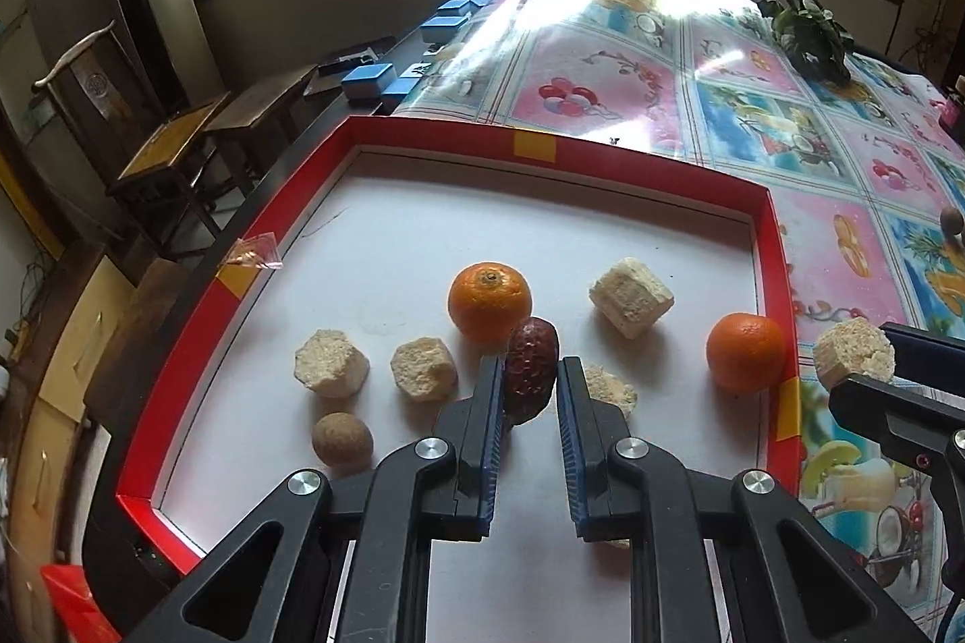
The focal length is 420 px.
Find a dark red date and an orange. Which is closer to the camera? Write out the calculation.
Dark red date: at (530, 366), depth ≈ 11.8 cm
Orange: at (743, 350), depth ≈ 14.1 cm
Compare the depths: 11.8 < 14.1
Closer to the camera: dark red date
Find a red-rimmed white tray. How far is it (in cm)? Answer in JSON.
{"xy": [391, 204], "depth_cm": 22.6}
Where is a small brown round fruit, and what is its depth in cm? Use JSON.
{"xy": [343, 442], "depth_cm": 12.7}
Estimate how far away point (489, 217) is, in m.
0.219
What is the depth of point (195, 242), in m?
1.201
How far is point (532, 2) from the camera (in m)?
0.344
